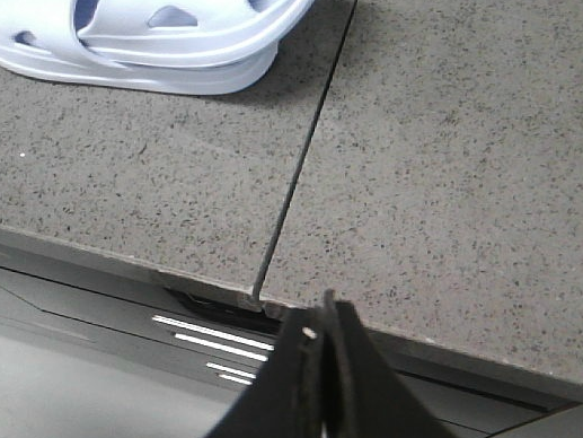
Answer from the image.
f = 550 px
In camera coordinates, the point at (204, 211) has a depth of 339 millimeters.
Measured in 3D, the distance from the point at (204, 211) to the point at (329, 369) is 252 millimeters.
The distance from the camera to the point at (557, 292) is 298 millimeters.
